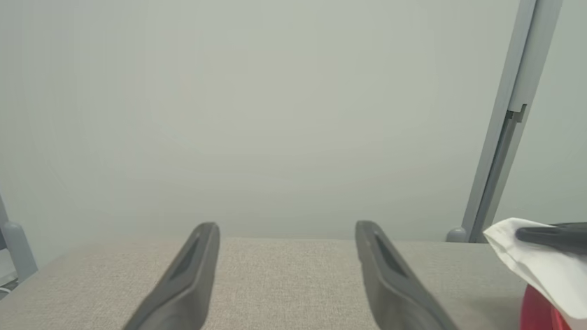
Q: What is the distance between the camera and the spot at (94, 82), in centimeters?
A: Around 63.0 cm.
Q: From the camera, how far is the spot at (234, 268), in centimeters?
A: I'd say 36.8 cm.
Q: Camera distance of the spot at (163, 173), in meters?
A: I'd estimate 0.689 m.
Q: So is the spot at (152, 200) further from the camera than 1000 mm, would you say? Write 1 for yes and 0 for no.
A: 0
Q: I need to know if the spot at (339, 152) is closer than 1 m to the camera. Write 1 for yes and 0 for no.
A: 1
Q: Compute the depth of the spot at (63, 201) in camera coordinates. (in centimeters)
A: I'd say 70.3 cm.
